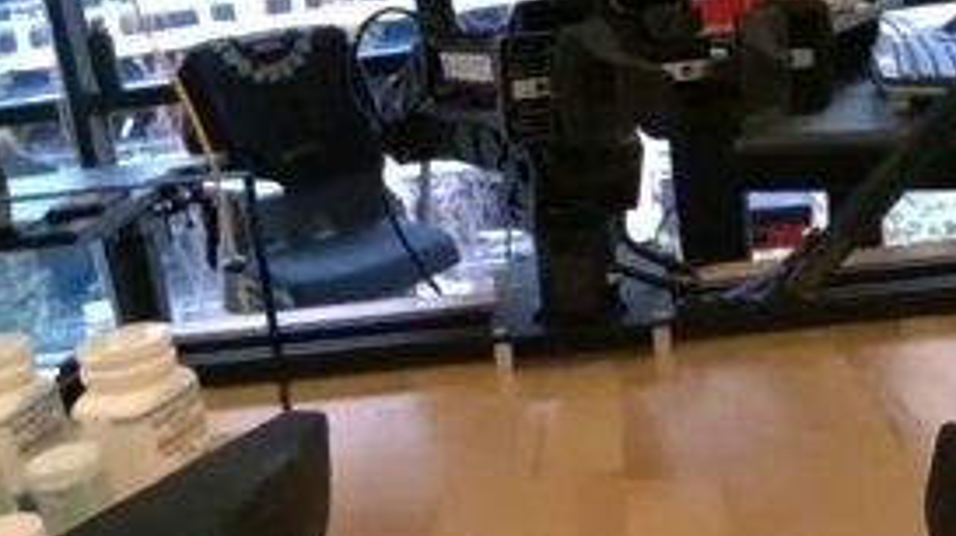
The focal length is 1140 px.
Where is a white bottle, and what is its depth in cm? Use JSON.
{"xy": [138, 411], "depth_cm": 48.6}
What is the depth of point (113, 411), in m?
0.48
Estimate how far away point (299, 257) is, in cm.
285.0
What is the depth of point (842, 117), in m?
1.15
